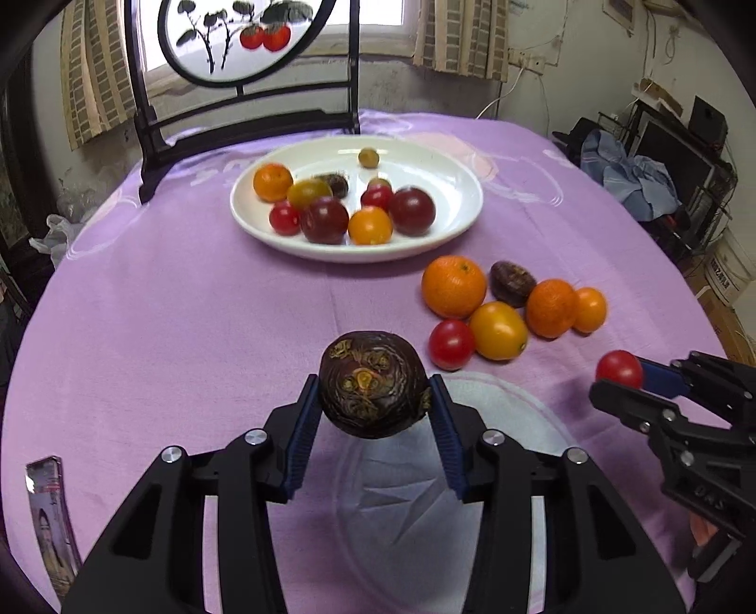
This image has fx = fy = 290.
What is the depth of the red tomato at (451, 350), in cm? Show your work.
Physical size ≈ 3.1 cm
Opposite edges: (451, 319), (451, 370)
Size in pixels = 370 − 319 = 51 px
Distance from the camera = focal length × physical size ÷ size in pixels = 290 × 3.1 ÷ 51 = 17.6 cm
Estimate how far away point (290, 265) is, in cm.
23.0
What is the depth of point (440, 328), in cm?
17.1
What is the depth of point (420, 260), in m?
0.238
